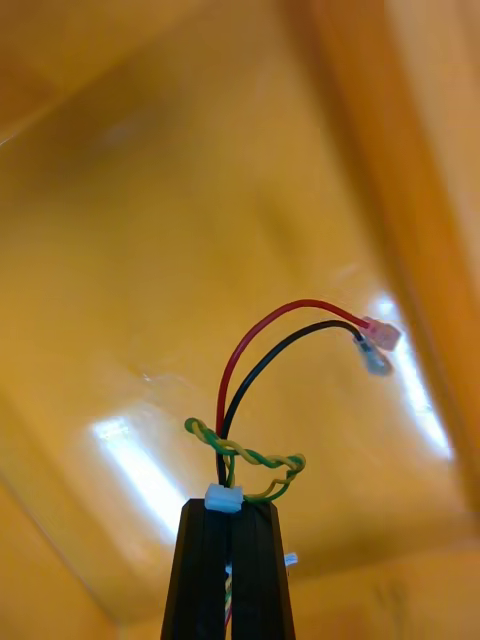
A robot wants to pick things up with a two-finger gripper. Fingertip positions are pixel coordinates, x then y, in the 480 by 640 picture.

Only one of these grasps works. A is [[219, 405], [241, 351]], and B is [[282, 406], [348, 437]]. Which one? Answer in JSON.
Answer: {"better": "A", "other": "misses"}

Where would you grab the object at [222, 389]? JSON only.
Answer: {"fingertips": [[213, 346], [261, 383]]}

